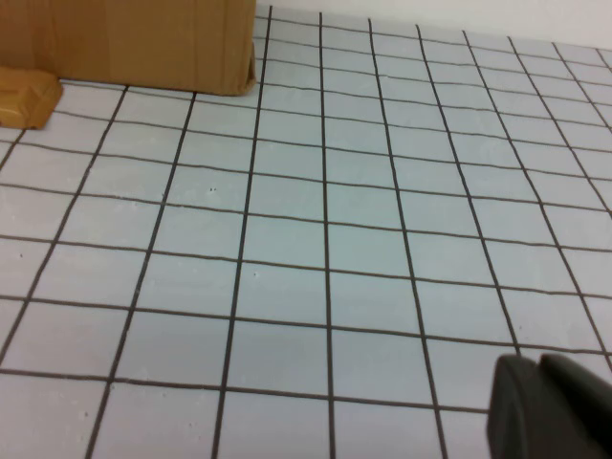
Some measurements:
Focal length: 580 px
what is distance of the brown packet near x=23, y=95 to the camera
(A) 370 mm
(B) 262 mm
A
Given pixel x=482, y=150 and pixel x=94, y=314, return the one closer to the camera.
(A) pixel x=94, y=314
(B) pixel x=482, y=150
A
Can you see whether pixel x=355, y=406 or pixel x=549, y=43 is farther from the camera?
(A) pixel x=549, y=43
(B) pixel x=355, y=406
A
